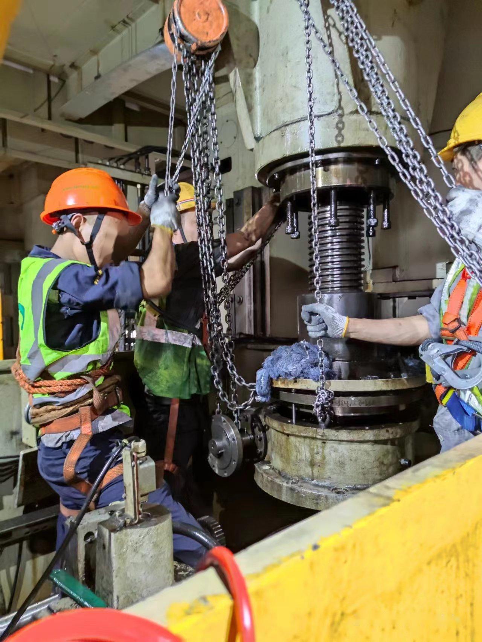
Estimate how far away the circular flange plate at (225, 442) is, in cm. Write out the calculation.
Endpoints: (226, 415), (224, 477)
Actual size ≈ 29.5 cm
Apparent size = √((226 - 224)² + (477 - 415)²) = 62 px
Focal length ≈ 440 px
Distance from the camera = focal length · actual size / apparent size = 440 · 29.5 / 62 = 209.4 cm
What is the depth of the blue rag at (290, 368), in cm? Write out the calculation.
Endpoints: (255, 386), (329, 359)
Actual size ≈ 35.9 cm
Apparent size = √((329 - 255)² + (386 - 359)²) = 79 px
Distance from the camera = focal length · actual size / apparent size = 440 · 35.9 / 79 = 199.9 cm
